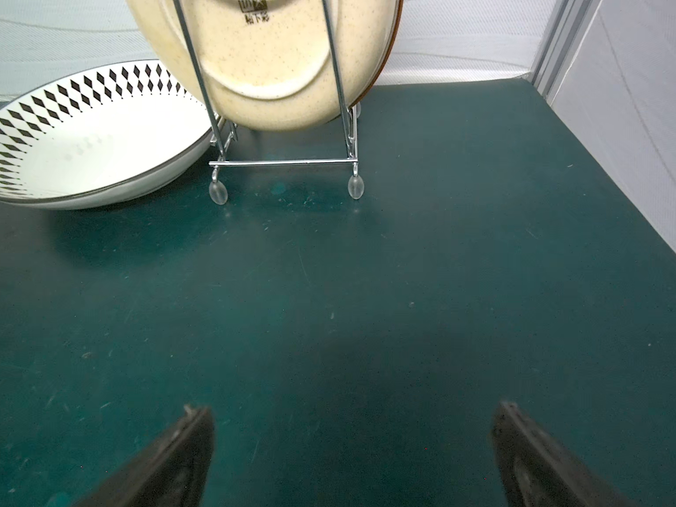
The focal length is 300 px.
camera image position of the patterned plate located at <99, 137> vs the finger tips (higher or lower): higher
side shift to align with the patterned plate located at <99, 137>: 26.7 cm left
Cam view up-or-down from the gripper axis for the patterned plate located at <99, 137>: up
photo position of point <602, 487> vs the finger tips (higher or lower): lower
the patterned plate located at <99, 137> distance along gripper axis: 26.6 cm
